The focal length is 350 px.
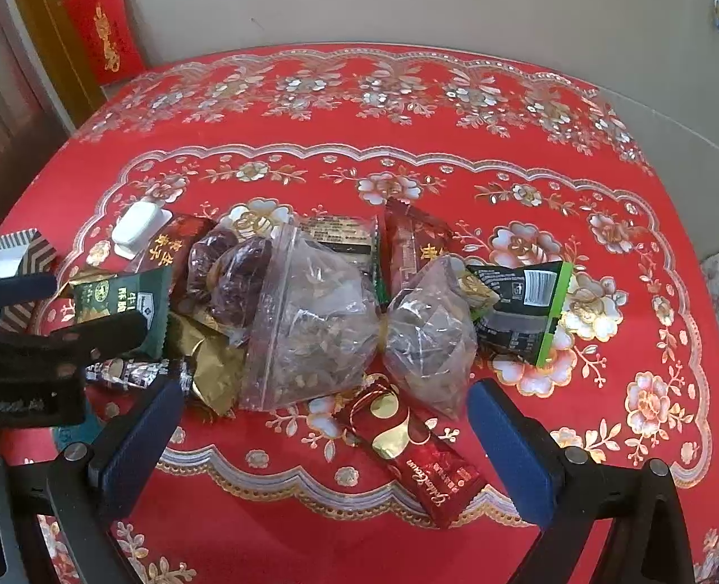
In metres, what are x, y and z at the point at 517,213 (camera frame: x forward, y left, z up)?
(0.248, -0.125, 0.060)

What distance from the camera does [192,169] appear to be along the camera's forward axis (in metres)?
0.283

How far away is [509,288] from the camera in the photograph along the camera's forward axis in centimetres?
16.7

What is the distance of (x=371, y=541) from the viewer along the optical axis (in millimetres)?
140

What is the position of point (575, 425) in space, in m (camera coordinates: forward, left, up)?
(0.165, -0.130, -0.078)

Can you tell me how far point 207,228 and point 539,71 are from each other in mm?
531

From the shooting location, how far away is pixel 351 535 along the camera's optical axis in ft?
0.465

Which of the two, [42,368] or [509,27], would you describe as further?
[509,27]

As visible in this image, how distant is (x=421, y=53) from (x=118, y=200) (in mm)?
451

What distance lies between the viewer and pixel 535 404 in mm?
174

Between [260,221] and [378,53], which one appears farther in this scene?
[378,53]

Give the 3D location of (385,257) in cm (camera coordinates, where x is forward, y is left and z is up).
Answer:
(20.2, -1.5, 2.0)

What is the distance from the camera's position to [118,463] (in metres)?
0.060

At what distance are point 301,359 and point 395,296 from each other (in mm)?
61

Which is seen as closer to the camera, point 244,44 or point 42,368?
point 42,368

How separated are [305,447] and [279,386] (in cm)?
3.6

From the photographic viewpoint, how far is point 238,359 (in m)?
0.173

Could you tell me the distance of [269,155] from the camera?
0.288 m

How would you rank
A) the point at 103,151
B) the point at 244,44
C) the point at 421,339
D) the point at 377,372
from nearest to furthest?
the point at 421,339 → the point at 377,372 → the point at 103,151 → the point at 244,44

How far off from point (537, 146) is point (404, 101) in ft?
0.489

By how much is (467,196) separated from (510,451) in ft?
0.709

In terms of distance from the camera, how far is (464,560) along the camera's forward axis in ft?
0.433

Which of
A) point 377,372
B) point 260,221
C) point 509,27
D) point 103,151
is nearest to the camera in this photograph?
point 377,372
